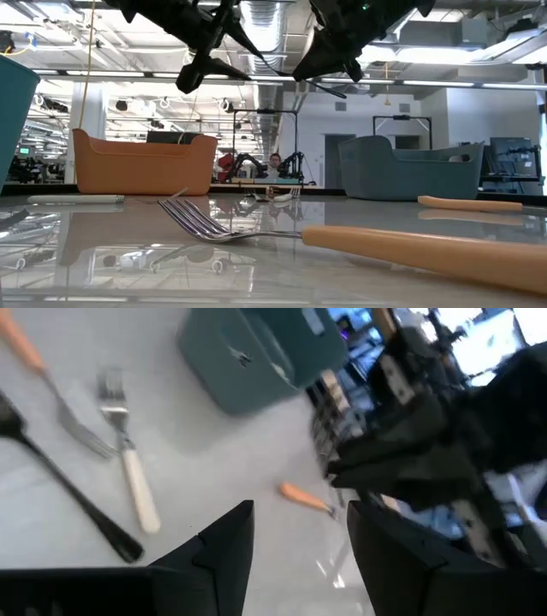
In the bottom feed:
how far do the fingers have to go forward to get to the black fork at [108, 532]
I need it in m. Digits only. 0.118
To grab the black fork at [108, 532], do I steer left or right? left
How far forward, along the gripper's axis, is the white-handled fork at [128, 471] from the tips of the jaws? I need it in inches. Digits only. 6.4
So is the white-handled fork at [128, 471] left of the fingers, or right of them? left
